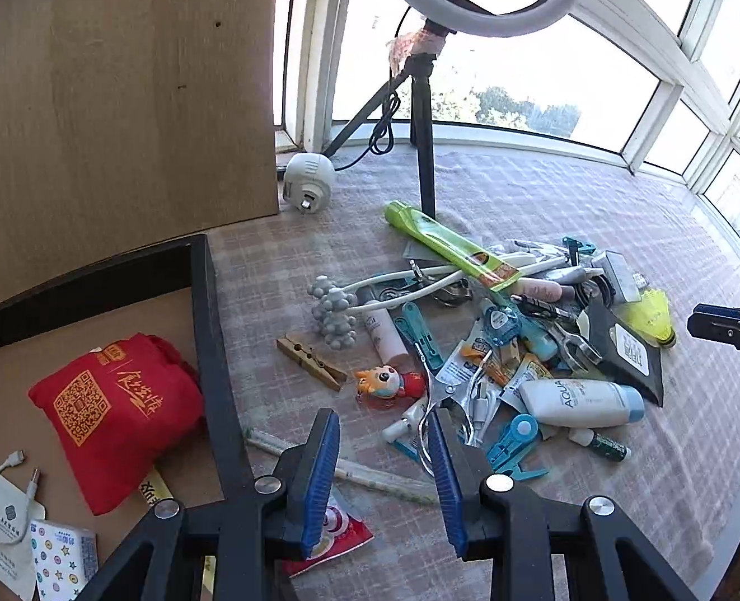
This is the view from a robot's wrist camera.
**Question:** When you look at this picture and think about how far things are from the camera, which would you say is nearer, pixel 368,497 or pixel 463,542?
**Answer:** pixel 463,542

**Question:** Which would the camera see as farther away: pixel 406,411 or pixel 426,179?
**Answer:** pixel 426,179

**Question:** Measure the straight-line distance from pixel 463,542 to pixel 645,200. Measure in centimeters. Leave out the unit.
**Answer:** 93.0

